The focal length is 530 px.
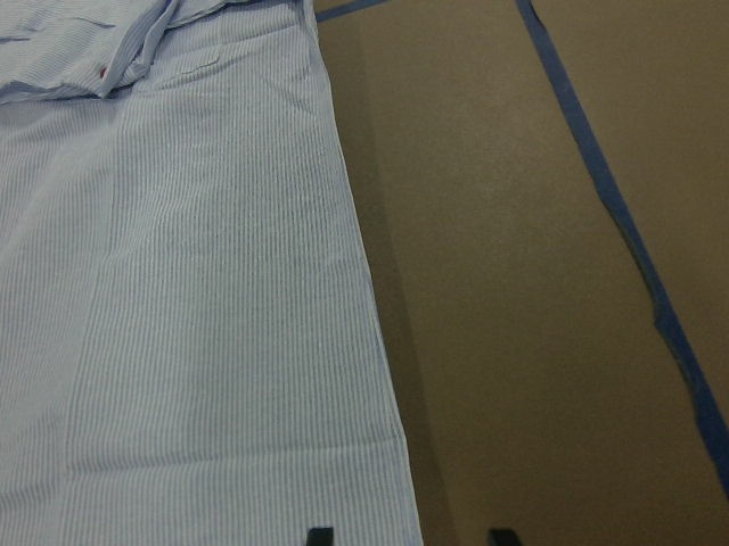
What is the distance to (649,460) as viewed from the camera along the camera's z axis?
0.199 metres

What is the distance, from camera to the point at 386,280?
257mm

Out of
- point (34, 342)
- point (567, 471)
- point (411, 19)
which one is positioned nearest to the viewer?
point (567, 471)

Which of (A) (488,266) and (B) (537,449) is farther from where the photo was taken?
(A) (488,266)

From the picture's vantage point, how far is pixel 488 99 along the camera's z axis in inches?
11.48

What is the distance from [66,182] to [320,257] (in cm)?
18.6

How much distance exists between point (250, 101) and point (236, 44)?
0.183 feet

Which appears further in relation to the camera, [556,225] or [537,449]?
[556,225]

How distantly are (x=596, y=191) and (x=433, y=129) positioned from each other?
0.302 ft

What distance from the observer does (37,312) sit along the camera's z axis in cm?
29.4

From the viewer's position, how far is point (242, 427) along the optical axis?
9.38 inches

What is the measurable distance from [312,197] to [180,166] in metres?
0.095

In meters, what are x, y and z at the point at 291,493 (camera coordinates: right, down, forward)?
(-0.031, 0.093, 0.220)

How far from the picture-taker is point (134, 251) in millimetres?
296

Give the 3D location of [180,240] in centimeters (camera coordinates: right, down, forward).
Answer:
(-10.3, -1.7, 29.4)

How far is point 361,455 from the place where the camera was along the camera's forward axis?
0.220m

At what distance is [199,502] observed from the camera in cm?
22.7

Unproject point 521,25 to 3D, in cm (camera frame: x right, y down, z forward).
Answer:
(9.1, -14.5, 31.0)

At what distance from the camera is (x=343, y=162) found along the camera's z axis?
288mm

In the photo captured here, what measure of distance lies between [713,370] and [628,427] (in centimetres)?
4.1

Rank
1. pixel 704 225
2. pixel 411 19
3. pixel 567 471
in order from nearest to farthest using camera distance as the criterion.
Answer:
pixel 567 471 < pixel 704 225 < pixel 411 19

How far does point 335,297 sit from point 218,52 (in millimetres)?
210

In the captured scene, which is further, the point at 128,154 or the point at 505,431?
the point at 128,154
